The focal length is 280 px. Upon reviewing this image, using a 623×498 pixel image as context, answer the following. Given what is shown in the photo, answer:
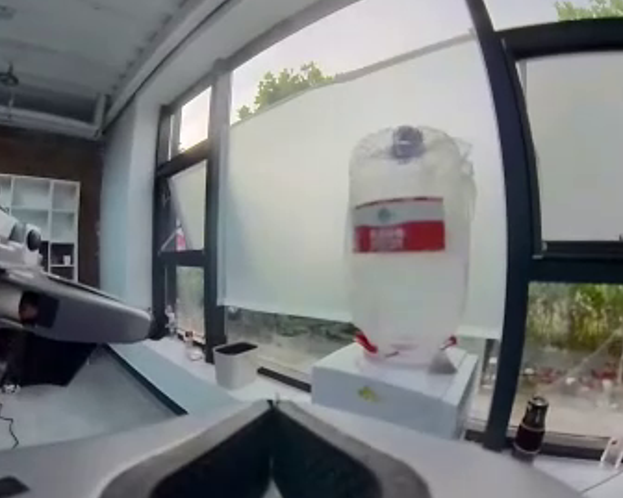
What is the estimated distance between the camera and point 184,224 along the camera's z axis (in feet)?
6.995

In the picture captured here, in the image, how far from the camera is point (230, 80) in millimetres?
1893

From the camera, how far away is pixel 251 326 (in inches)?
66.52

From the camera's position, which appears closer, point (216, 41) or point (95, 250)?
point (216, 41)

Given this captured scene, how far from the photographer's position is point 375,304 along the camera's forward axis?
53.4 centimetres

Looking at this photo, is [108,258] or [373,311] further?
[108,258]

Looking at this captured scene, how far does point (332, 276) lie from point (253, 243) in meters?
0.585

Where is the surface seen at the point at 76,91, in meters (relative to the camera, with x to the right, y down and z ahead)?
(-2.427, -1.730, 2.148)

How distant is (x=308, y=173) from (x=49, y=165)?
2.942 m

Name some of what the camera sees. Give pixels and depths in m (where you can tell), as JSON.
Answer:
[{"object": "large bottle", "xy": [408, 241], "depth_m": 0.493}, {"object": "water dispenser", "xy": [395, 389]}]

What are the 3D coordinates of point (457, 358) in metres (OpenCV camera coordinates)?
(0.323, 0.235, 0.562)

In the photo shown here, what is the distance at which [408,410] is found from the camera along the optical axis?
433 millimetres

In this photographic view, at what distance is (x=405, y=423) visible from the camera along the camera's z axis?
1.425 feet

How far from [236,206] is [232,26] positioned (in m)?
1.222

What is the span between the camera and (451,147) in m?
0.525

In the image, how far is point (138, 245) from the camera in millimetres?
2168

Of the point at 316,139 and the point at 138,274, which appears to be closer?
the point at 316,139

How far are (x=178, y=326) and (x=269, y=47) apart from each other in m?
2.232
